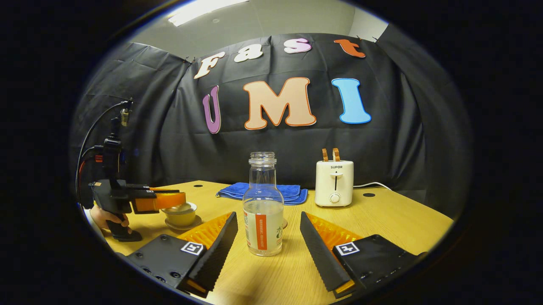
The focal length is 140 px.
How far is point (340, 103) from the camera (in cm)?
51.8
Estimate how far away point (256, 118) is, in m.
0.65
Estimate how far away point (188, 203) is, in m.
0.25
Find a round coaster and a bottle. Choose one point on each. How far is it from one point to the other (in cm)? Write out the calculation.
Round coaster: at (197, 221), depth ≈ 23.9 cm
Bottle: at (263, 197), depth ≈ 16.2 cm
Offset in the image plane ≈ 19.4 cm
Depth offset = 23.9 - 16.2 = 7.7 cm
Straight-line distance = √(offset in the image plane² + depth offset²) = √(19.4² + 7.7²) = 20.9 cm
